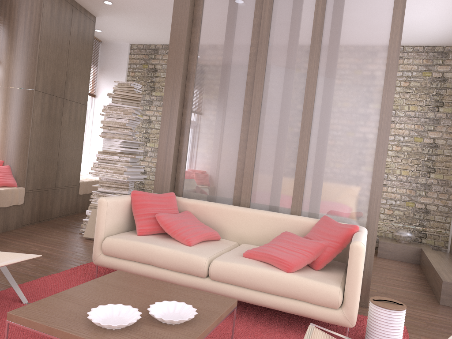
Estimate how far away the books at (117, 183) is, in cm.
530.2
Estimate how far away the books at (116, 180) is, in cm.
530.1
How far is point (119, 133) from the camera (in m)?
5.33
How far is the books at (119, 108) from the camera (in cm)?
531.1
